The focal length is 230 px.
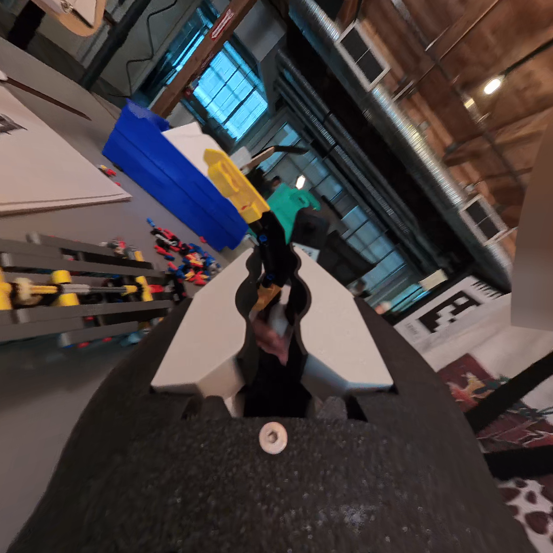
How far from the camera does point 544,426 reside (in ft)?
0.608

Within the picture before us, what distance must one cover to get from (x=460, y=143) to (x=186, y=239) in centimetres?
472.0

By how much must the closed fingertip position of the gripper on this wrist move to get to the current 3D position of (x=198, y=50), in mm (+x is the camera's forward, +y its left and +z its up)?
(3274, 1159, 3327)

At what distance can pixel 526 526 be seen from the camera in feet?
0.480

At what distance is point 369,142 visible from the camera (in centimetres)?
467.4

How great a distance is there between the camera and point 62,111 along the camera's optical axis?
1.328 feet

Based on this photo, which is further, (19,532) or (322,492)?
(19,532)

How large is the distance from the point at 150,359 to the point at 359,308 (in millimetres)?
75

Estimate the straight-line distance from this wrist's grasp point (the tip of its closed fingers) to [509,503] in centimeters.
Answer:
23.5

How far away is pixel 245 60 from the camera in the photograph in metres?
4.948

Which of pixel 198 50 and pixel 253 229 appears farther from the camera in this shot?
pixel 198 50

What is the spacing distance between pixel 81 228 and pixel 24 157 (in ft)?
0.332

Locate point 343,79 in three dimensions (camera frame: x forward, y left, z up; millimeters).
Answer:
(3230, -928, 2741)

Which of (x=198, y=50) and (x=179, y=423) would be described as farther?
(x=198, y=50)

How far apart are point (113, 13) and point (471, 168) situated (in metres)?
5.920

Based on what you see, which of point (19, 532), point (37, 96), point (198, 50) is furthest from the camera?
point (198, 50)

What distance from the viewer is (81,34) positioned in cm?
34.2

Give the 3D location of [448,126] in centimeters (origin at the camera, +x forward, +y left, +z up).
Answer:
(346.8, -257.3, 223.7)

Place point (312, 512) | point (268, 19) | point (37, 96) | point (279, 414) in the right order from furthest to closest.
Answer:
point (268, 19) → point (37, 96) → point (279, 414) → point (312, 512)

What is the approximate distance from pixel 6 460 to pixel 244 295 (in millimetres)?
138

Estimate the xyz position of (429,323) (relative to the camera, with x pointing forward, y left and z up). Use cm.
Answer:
(67.8, -44.7, -13.7)

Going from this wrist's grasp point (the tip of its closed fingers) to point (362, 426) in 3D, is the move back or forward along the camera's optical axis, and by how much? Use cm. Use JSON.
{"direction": "back", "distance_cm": 10.1}

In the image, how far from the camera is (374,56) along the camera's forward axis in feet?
9.224

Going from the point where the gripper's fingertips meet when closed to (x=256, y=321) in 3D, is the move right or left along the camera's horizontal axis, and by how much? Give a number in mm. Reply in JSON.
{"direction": "left", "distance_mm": 23}

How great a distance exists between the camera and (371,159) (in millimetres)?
4921

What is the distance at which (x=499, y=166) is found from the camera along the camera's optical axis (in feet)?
10.663

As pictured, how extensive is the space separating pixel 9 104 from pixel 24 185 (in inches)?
6.95
